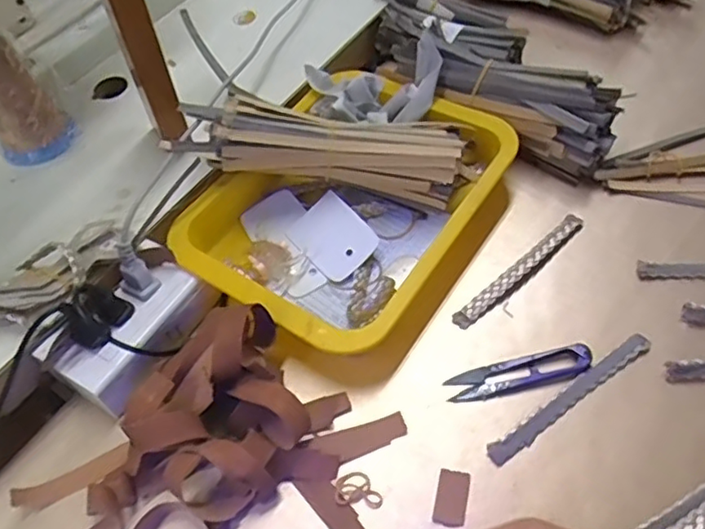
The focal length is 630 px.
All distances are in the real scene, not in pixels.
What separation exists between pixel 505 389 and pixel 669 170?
245mm

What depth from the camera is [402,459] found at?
0.407 meters

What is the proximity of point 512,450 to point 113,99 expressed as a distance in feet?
1.598

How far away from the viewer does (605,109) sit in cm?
50.5

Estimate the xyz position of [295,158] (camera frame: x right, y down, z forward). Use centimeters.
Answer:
(-4.5, -8.3, 49.4)

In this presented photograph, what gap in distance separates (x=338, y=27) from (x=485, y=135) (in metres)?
0.233

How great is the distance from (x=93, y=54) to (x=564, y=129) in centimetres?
45.9

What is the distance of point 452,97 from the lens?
550mm

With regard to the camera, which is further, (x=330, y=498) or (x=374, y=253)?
(x=374, y=253)

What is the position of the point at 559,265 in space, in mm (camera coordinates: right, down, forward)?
(161, 1, 488)

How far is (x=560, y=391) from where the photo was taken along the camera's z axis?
0.425 m

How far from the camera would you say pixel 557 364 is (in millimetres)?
430

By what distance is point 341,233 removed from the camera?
505mm

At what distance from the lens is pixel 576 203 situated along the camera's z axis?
512 millimetres

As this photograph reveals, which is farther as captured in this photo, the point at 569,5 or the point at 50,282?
the point at 569,5

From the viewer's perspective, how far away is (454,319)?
464 millimetres

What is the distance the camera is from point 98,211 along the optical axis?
0.517 metres

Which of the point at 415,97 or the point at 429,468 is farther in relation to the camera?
the point at 415,97

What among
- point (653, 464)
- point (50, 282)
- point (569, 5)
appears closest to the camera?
point (653, 464)

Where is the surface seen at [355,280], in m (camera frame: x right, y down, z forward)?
(0.002, 0.012, 0.484)

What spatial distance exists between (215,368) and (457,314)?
7.12 inches

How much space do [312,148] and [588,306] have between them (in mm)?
241

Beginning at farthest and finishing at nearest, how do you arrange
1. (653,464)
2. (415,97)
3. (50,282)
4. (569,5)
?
1. (569,5)
2. (415,97)
3. (50,282)
4. (653,464)
